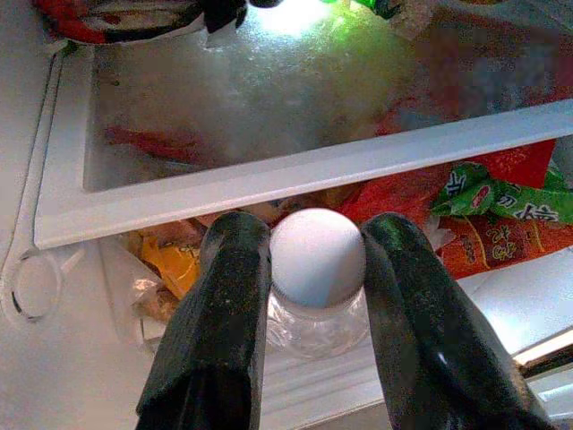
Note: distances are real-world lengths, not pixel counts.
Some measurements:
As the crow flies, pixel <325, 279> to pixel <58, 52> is 34.4 cm.
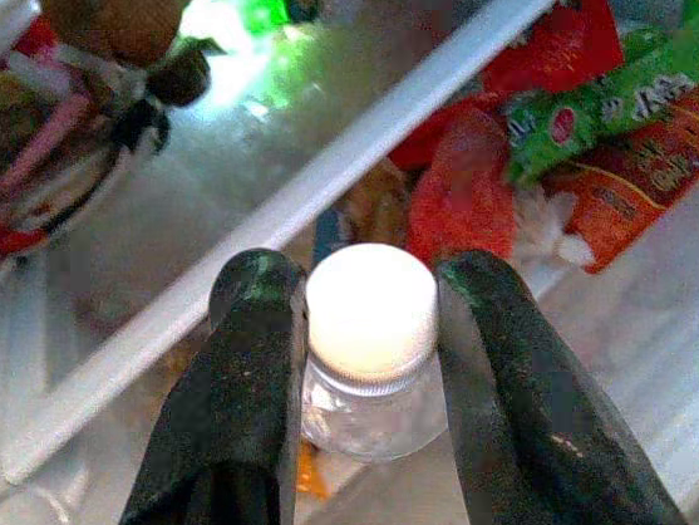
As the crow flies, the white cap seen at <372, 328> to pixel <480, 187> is 32.0 cm.
